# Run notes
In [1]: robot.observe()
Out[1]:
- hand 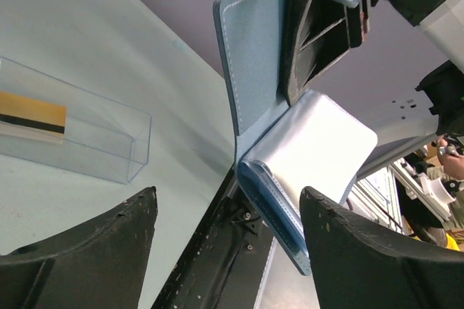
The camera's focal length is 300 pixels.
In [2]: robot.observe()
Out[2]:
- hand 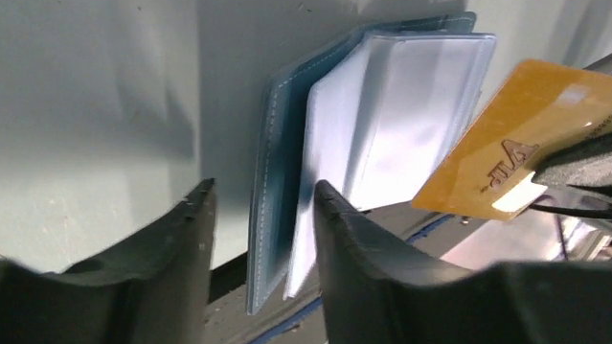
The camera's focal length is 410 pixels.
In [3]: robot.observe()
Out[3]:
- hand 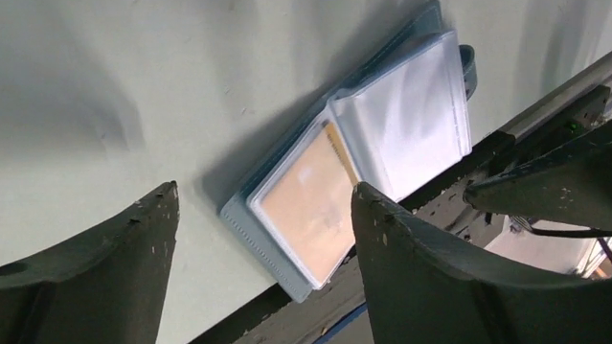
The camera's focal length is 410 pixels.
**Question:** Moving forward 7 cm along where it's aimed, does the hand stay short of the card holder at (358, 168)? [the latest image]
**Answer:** no

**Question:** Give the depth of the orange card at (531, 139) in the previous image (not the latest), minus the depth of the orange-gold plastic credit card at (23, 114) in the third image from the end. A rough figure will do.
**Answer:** -21 cm

